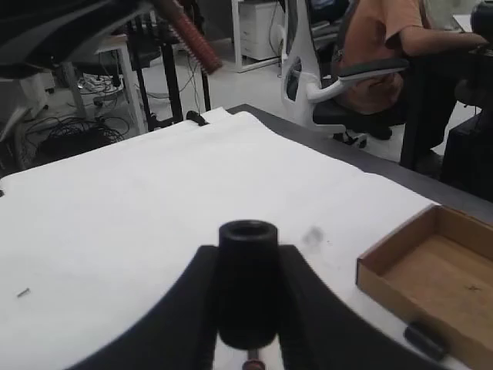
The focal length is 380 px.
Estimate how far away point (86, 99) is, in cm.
312.2
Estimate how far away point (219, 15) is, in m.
3.850
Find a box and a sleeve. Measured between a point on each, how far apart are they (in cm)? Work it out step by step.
Box: at (428, 273), depth ≈ 42.9 cm
Sleeve: at (401, 13), depth ≈ 130.4 cm
Offset in the image plane ≈ 72.3 cm
Depth offset = 130.4 - 42.9 = 87.5 cm
Distance = √(offset in the image plane² + depth offset²) = √(72.3² + 87.5²) = 113.5 cm
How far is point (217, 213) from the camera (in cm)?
54.9
